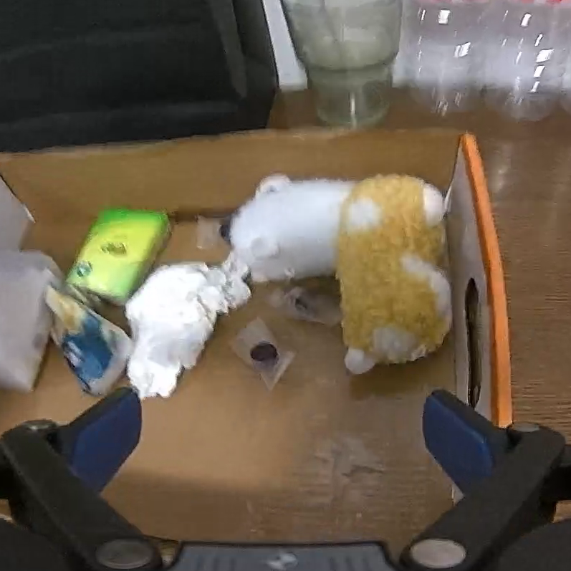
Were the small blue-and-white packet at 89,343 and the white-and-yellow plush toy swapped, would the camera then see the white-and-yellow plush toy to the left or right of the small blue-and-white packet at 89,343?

Left

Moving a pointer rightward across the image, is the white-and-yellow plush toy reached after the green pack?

Yes

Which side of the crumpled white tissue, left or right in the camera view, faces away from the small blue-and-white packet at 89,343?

Right

